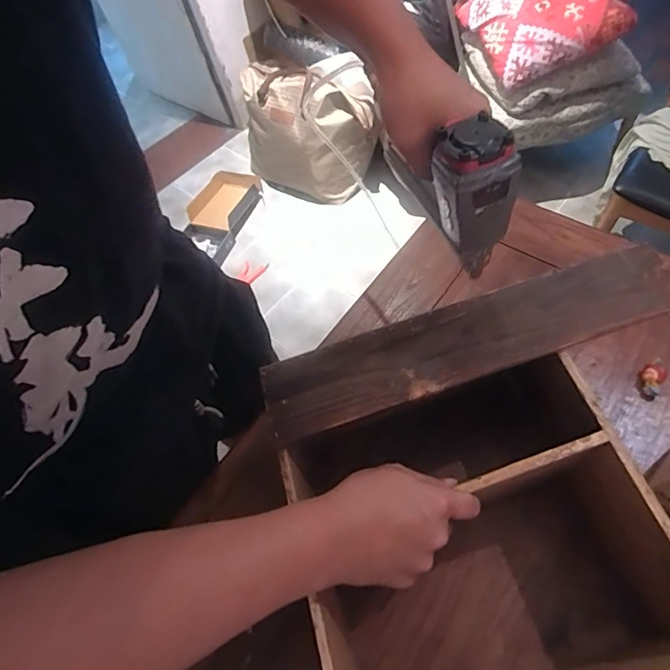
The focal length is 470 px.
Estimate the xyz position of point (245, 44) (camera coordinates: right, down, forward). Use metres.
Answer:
(-0.388, -1.275, 1.958)

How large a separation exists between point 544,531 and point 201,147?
2195 mm

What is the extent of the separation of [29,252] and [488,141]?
30.6 cm

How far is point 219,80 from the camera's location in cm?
200.0

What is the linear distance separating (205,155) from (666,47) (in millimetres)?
2291

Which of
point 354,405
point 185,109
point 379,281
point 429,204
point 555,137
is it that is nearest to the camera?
point 354,405

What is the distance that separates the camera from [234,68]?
1.968m

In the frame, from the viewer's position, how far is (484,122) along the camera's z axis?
33.5 centimetres

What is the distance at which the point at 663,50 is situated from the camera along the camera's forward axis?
1963mm

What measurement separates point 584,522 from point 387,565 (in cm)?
26.4

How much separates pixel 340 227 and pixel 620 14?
1144 mm

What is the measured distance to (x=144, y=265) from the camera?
0.391m

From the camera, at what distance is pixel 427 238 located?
740 millimetres

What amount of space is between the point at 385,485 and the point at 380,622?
0.719ft

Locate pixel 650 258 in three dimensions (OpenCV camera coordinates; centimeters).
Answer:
(34.9, -8.5, 47.7)

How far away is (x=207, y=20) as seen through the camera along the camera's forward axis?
5.934 feet

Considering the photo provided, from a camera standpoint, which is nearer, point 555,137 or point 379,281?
point 379,281

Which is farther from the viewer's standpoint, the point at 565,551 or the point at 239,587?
the point at 565,551

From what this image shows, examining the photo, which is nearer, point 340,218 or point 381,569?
point 381,569

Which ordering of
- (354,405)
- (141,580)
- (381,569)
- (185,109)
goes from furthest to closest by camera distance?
1. (185,109)
2. (354,405)
3. (381,569)
4. (141,580)

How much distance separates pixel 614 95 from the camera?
1407mm

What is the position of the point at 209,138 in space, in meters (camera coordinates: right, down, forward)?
(-0.601, -0.960, 2.236)

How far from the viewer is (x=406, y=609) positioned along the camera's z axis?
1.712 ft
